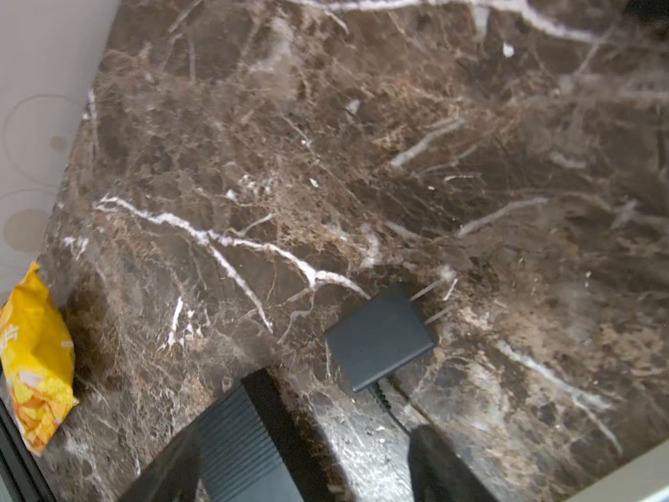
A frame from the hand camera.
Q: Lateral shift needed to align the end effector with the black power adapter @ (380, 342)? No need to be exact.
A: Estimate: 4 centimetres to the right.
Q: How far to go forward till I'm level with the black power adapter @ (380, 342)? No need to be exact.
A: 6 centimetres ahead.
